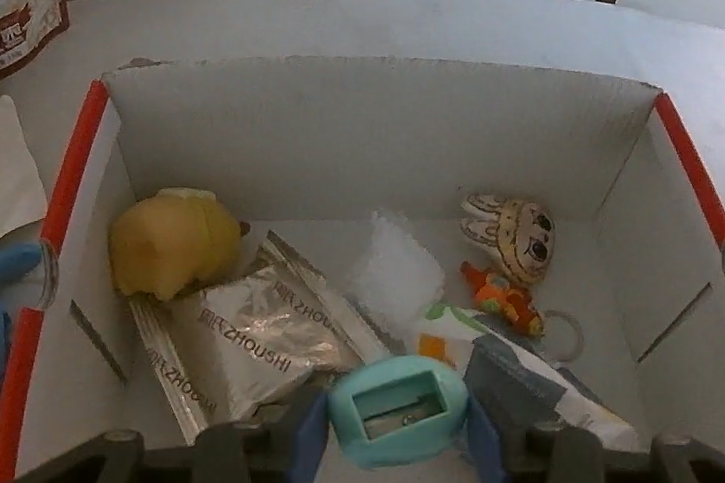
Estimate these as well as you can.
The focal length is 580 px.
Operator: Which way should the camera turn, right or left, for the orange toy to still be visible after whatever is at the centre of the current view has left the frame?
Robot: right
Operator: If I flick the orange toy sideways toward whichever left-or-right border of the image is closest, does it go left or right?
Robot: right
Operator: Suppose a radar at the camera lens pinged once. Would the echo off the orange toy arrive before the echo off the teal keychain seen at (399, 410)?
Robot: no
Operator: Suppose the gripper picks items starting from the bottom of the frame and working up. Which of the teal keychain or the orange toy does it pick second?
Robot: the orange toy
Operator: Suppose the orange toy and the teal keychain were shifted, keeping their distances from the camera, so it looked straight through both. Which would be at the back, the orange toy or the teal keychain?
Robot: the orange toy
